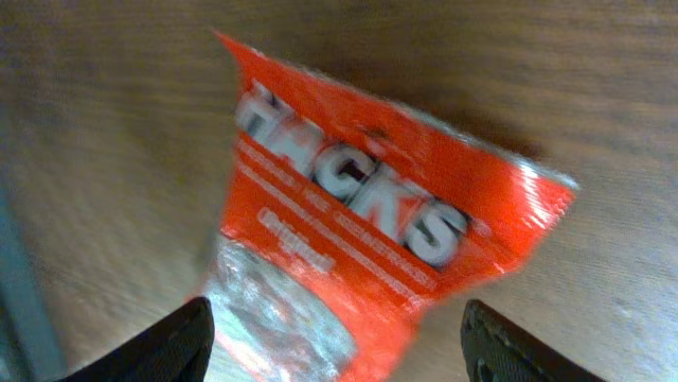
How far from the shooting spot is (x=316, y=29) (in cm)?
13.5

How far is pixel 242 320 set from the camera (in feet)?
0.48

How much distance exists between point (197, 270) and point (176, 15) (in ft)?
0.47

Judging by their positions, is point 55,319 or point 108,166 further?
point 55,319

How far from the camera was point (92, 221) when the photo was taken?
26.6cm

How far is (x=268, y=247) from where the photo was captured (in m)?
0.13

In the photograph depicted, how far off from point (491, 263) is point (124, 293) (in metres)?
0.28

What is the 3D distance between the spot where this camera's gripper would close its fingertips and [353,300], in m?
0.02

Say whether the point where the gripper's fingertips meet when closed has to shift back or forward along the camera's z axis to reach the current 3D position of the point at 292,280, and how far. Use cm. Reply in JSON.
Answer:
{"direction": "forward", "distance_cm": 3.0}

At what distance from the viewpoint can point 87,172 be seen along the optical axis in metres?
0.25

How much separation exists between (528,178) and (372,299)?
0.191ft

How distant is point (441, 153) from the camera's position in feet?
0.33

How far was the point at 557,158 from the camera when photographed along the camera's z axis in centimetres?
10.7

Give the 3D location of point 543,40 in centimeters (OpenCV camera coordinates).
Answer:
(6.2, -4.4, 10.1)

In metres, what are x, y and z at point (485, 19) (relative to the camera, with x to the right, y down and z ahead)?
(0.047, -0.053, 0.107)

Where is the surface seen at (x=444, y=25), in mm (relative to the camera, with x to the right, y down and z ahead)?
(36, -54, 113)

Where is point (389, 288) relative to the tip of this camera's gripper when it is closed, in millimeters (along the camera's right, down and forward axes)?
(17, -4, 13)

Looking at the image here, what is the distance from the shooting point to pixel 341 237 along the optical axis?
0.371 feet

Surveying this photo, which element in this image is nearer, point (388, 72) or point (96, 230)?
point (388, 72)

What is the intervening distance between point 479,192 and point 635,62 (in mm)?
55

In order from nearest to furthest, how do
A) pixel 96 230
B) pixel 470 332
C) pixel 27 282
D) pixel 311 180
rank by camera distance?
pixel 470 332, pixel 311 180, pixel 96 230, pixel 27 282

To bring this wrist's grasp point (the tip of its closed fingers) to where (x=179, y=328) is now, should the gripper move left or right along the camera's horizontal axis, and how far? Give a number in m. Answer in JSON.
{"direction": "left", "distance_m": 0.034}

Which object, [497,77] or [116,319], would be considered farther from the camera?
[116,319]

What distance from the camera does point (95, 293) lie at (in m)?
0.30

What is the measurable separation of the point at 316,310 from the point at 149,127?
0.497ft

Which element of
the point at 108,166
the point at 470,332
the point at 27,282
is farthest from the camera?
the point at 27,282

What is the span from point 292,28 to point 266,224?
3.15 inches
